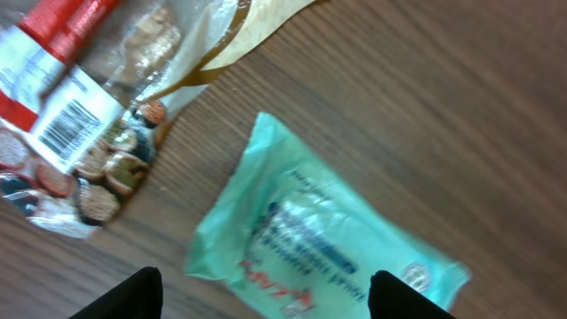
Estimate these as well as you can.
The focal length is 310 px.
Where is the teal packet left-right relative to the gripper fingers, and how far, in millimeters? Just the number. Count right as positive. 12
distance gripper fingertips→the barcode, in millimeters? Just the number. 105
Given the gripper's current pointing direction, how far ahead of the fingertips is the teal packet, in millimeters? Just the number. 50
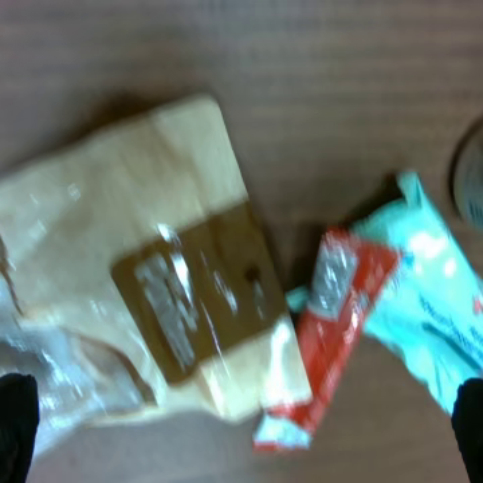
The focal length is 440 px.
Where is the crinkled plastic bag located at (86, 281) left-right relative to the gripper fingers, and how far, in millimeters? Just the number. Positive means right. -65
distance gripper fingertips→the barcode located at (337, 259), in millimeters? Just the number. 100
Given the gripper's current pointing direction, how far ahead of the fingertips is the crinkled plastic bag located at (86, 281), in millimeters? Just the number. 80
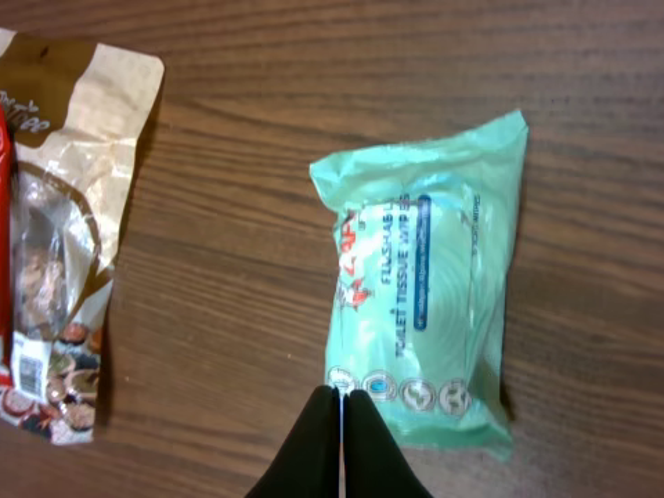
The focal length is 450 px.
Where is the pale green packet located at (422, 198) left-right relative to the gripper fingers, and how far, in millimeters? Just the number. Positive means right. 27
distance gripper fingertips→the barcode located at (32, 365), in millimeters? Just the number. 229
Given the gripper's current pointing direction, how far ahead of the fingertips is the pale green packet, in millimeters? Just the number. 83
